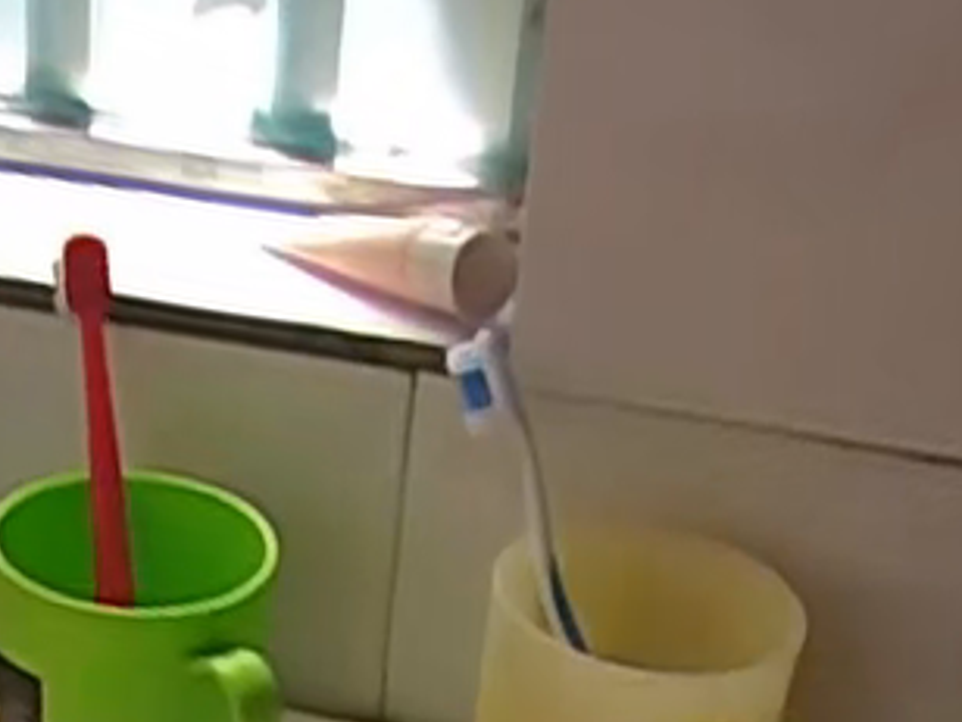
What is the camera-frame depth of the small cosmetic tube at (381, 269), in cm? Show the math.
Edges: (271, 244), (496, 316)
Actual span parallel to the image plane ≈ 7.6 cm
Apparent span = √((496 − 271)² + (316 − 244)²) = 236 px
Focal length ≈ 2070 px
Distance = focal length × actual span / apparent span = 2070 × 7.6 / 236 = 66.7 cm
